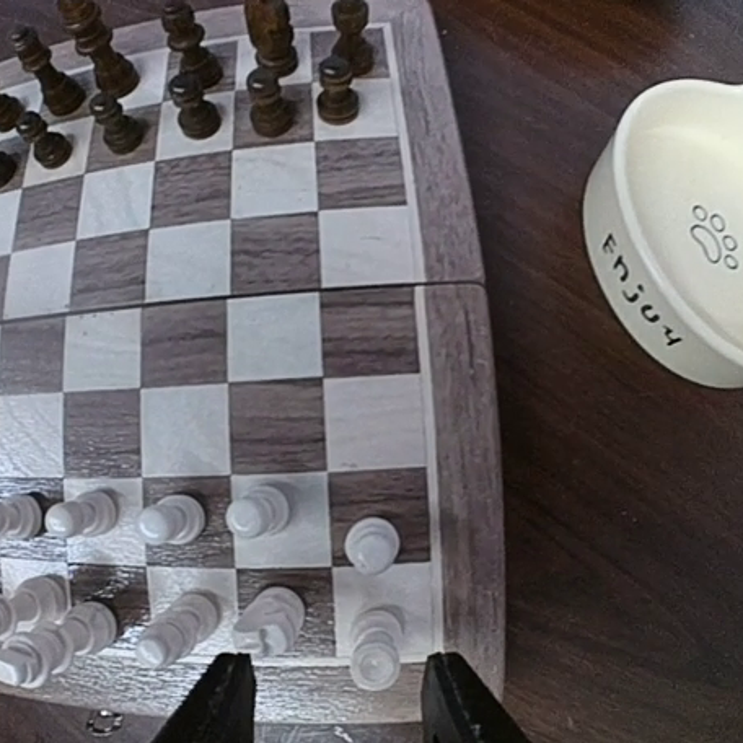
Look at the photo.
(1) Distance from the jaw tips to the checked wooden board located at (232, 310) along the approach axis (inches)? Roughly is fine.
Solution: Looks like 4 inches.
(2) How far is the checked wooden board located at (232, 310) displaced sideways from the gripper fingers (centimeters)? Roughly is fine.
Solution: From here, 3 centimeters left.
